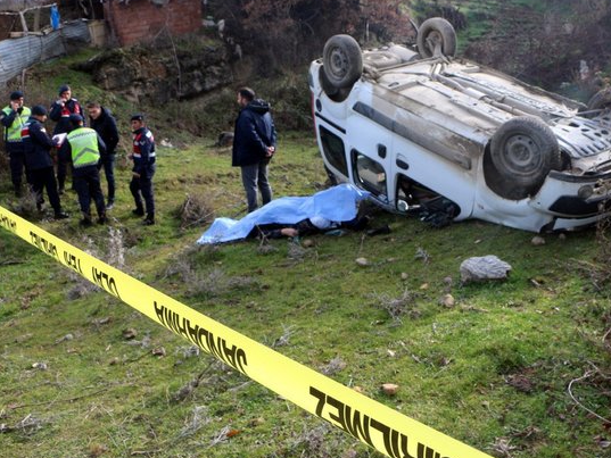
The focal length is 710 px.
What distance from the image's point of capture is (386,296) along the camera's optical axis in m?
5.82

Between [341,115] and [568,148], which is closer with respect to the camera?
[568,148]

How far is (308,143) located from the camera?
48.1 ft

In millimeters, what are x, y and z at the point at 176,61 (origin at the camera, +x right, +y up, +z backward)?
(-2775, 3620, -15484)

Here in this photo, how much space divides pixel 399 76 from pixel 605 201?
120 inches

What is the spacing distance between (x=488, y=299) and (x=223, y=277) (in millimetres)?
2722

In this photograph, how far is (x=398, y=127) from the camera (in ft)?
23.9

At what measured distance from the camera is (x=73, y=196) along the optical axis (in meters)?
10.8

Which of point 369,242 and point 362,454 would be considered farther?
point 369,242

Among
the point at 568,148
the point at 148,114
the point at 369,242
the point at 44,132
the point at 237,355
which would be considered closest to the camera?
the point at 237,355

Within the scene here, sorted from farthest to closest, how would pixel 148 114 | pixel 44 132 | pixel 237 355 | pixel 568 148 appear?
1. pixel 148 114
2. pixel 44 132
3. pixel 568 148
4. pixel 237 355

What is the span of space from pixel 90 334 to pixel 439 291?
3104 mm

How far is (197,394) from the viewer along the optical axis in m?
4.60

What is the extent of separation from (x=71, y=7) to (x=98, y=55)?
7.32 feet

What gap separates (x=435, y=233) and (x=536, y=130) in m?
1.68

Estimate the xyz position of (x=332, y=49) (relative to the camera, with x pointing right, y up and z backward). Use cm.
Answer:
(31, 204, -804)

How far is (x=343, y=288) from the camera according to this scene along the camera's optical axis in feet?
20.9

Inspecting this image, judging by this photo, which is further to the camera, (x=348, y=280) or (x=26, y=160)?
(x=26, y=160)

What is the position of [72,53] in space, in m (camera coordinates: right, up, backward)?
(-4.84, 3.65, -14.99)

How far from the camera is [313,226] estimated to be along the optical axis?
808 centimetres

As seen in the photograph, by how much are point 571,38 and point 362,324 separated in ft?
42.4

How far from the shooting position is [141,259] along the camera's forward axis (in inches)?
347

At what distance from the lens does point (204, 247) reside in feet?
26.9
